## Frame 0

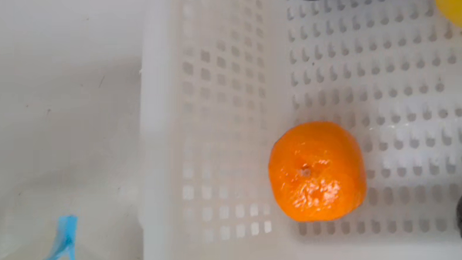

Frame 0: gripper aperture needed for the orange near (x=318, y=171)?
~5 cm.
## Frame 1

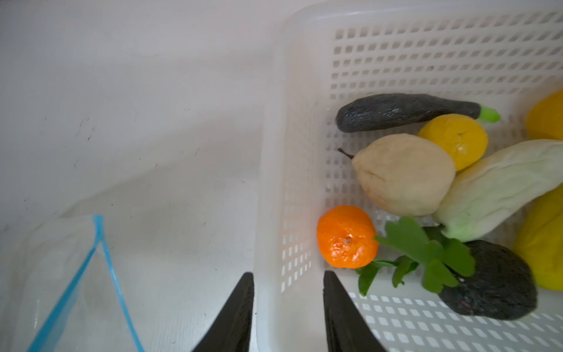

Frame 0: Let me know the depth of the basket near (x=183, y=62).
~21 cm.
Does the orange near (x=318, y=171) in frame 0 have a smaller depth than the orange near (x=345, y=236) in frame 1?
Nope.
